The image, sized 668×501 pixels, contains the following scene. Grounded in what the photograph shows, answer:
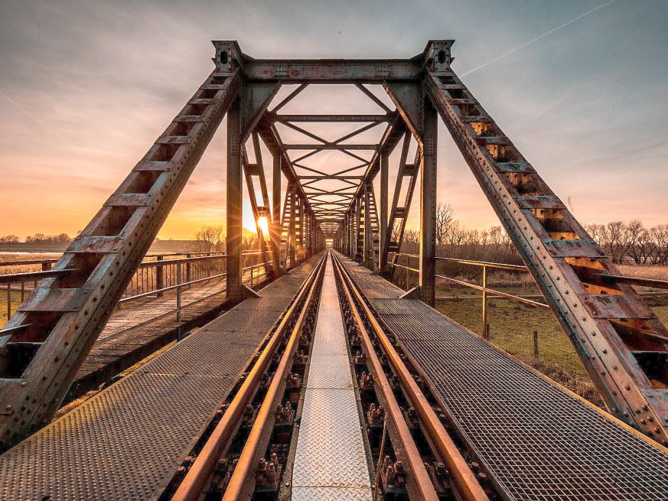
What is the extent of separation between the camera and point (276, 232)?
383 inches

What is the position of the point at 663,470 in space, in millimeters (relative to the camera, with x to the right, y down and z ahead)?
(2019, 1353, 1902)

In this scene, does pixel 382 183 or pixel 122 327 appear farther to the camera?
pixel 382 183

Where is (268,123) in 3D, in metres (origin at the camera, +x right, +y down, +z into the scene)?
(-1.96, -3.76, 8.86)

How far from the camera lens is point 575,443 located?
215cm

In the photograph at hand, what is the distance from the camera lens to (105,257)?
294 centimetres

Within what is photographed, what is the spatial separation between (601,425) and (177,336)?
529 centimetres

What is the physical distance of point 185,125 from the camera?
189 inches

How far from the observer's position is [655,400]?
2.29 metres

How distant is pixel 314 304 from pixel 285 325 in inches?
98.3

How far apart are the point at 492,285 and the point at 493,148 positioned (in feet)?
74.3

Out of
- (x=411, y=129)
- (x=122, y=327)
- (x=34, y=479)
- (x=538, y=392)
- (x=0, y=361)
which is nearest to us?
(x=34, y=479)

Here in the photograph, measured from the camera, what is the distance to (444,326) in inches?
189

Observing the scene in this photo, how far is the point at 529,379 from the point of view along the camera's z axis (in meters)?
3.06

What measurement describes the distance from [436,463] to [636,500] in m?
1.03

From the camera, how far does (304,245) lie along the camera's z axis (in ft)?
90.7

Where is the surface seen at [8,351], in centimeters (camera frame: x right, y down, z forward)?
(-267, 83, 239)

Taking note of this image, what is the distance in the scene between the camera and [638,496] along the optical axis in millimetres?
1724

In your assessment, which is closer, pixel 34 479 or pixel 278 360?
pixel 34 479

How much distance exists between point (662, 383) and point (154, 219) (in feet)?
17.2

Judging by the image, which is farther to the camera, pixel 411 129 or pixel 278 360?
pixel 411 129

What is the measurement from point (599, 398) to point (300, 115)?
32.4 feet

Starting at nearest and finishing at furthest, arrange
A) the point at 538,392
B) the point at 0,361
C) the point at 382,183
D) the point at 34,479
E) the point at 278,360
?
the point at 34,479, the point at 0,361, the point at 538,392, the point at 278,360, the point at 382,183
